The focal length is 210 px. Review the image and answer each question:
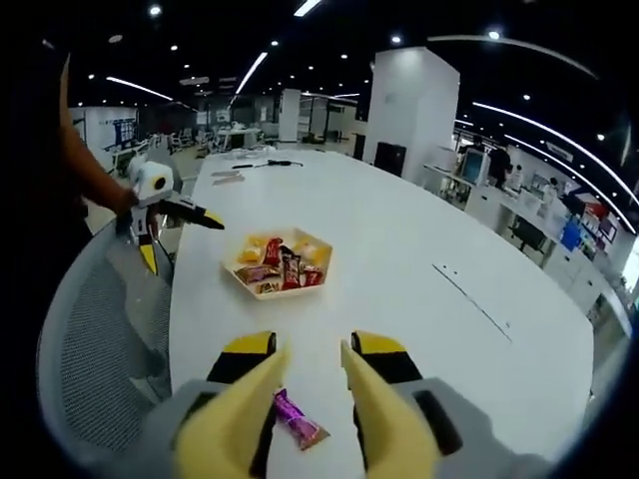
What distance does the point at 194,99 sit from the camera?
4656mm

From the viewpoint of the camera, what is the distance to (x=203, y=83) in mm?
4294

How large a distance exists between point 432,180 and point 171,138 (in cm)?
709.8

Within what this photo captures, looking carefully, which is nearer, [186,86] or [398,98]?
[398,98]

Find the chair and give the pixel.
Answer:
(95, 329)

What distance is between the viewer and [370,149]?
313.2cm

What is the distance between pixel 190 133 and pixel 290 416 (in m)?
7.352

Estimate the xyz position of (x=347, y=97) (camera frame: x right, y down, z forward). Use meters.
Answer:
(0.974, -4.431, 5.288)

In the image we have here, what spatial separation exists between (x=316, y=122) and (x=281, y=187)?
587.4 cm

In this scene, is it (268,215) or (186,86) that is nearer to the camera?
(268,215)

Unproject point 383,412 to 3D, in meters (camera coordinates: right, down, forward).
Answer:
(0.020, 0.050, 0.044)

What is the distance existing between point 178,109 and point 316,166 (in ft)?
21.805

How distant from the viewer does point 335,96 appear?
5.274 meters

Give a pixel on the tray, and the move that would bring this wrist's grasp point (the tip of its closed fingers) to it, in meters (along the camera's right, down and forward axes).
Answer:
[325,261], offset (0.008, -0.016, 0.282)

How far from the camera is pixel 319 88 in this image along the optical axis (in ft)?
16.814

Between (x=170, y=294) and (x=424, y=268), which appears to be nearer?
(x=170, y=294)

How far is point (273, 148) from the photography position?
160.7cm

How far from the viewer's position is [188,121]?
4.944 metres

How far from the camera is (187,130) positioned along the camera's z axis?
5080mm

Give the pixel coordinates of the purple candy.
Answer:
(298,423)
